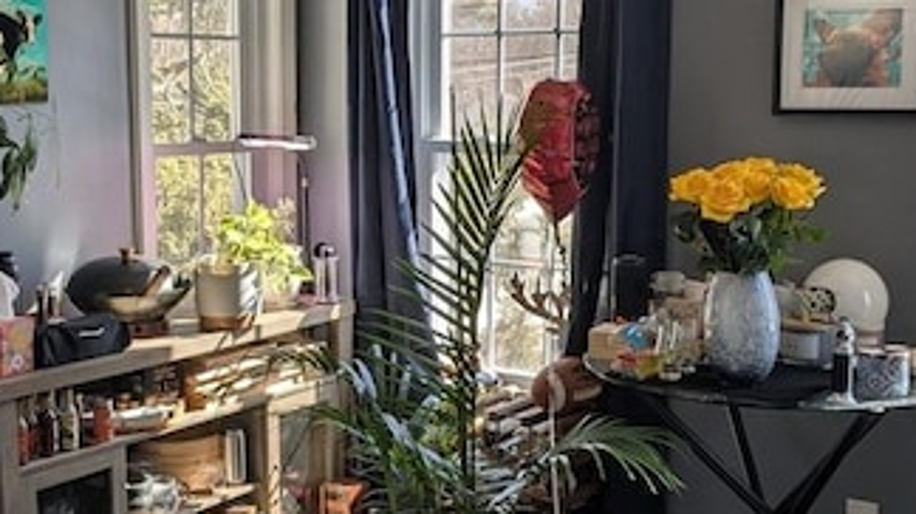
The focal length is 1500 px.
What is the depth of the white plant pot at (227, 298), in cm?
403.5
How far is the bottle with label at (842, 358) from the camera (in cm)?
304.7
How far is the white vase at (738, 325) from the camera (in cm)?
313.1
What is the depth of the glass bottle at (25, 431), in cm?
354.1
